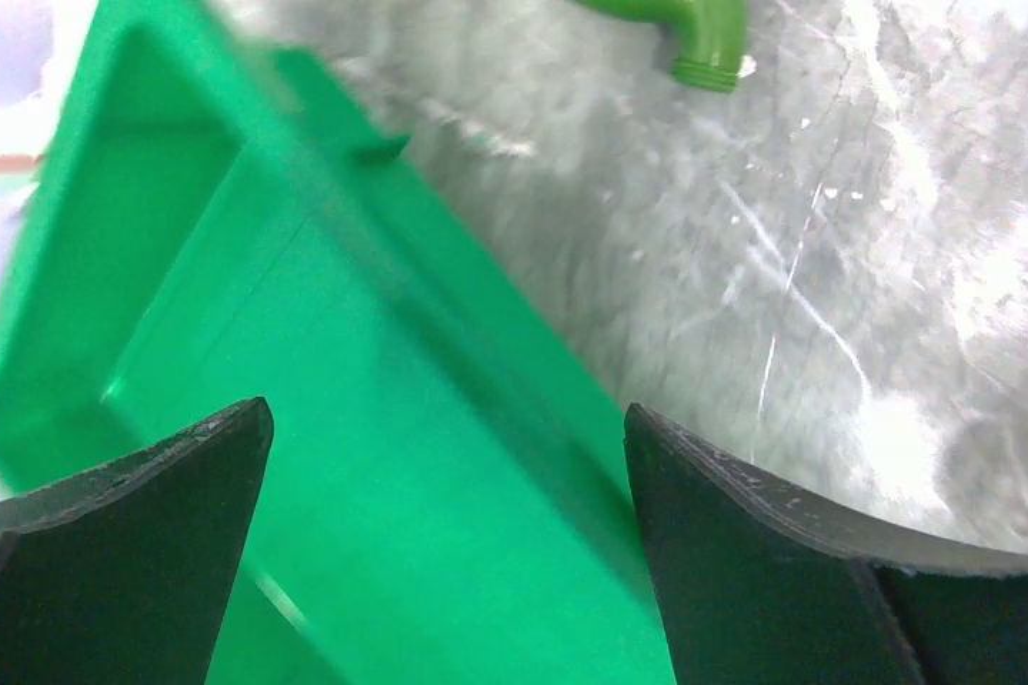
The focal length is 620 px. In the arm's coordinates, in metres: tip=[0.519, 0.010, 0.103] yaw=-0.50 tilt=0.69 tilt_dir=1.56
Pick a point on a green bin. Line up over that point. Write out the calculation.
Green bin: pixel (247, 263)
Where the gripper would land: (538, 332)
Gap right in the image: about -0.122 m
Gap up in the image: about 0.019 m
Image right, in the arm's axes = (cos(yaw), sin(yaw)) = (cos(-0.50), sin(-0.50)) = (0.878, -0.479)
Image up, in the arm's axes = (-sin(yaw), cos(yaw)) = (0.479, 0.878)
Move = gap right * image right + gap up * image up = -0.122 * (0.878, -0.479) + 0.019 * (0.479, 0.878) = (-0.098, 0.075) m
New position = tip + move = (0.519, 0.010) + (-0.098, 0.075) = (0.421, 0.085) m
Length of the move = sqrt((-0.098)^2 + 0.075^2) = 0.123 m
Lined up before moving (within 0.02 m)? 0.123 >= 0.02, so no
